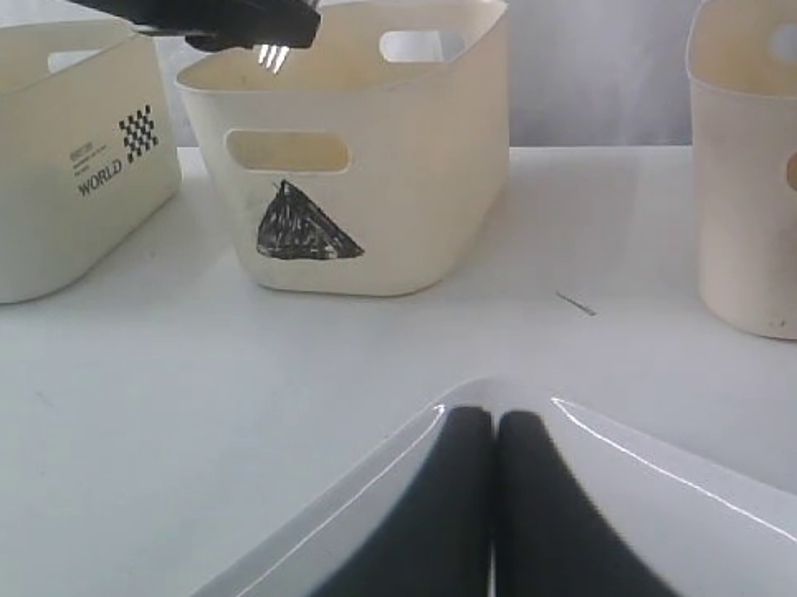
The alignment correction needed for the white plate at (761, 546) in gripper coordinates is 4 inches right and 7 inches down.
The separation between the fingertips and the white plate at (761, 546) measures 10 inches.
